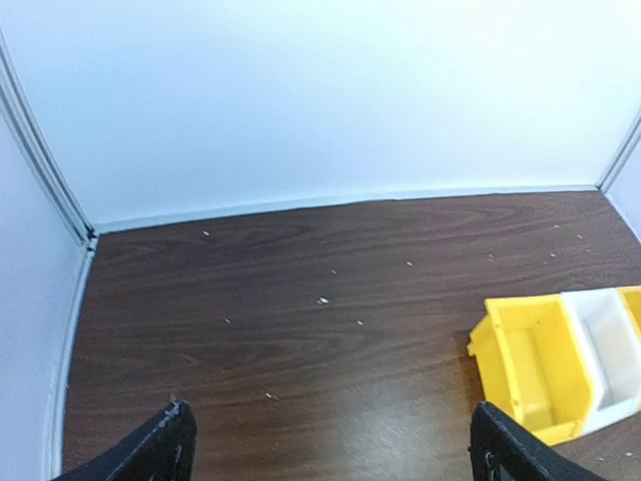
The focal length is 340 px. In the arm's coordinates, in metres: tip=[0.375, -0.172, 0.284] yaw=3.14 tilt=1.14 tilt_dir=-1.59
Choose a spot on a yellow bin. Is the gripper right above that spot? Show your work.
Yellow bin: pixel (533, 368)
Where the gripper would land: (323, 474)
Gap right in the picture ≈ 0.278 m
Gap up in the picture ≈ 0.109 m
Picture right, in the arm's axes = (cos(yaw), sin(yaw)) = (cos(3.14), sin(3.14)) = (-1.000, 0.002)
Picture up, in the arm's axes = (-sin(yaw), cos(yaw)) = (-0.002, -1.000)
Move = gap right × picture right + gap up × picture up = 0.278 × (-1.000, 0.002) + 0.109 × (-0.002, -1.000) = (-0.278, -0.108) m
New position = tip + move = (0.375, -0.172) + (-0.278, -0.108) = (0.097, -0.280) m
Length of the move = √((-0.278)² + (-0.108)²) = 0.298 m
Lined up (within 0.02 m)? 0.298 ≥ 0.02, so no
